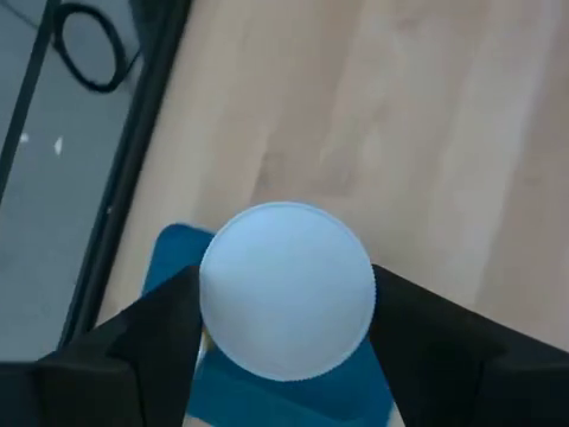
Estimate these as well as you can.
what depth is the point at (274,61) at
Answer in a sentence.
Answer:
The point at (274,61) lies at roughly 13.4 in from the camera.
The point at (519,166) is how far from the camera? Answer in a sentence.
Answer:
From the lens, the point at (519,166) is about 11.6 in away.
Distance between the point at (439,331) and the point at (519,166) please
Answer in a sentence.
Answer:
Measured in 3D, the distance from the point at (439,331) to the point at (519,166) is 10.7 in.
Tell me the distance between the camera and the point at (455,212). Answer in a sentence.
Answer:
The range from the camera to the point at (455,212) is 11.8 in.
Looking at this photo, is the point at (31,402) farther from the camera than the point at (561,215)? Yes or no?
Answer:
no
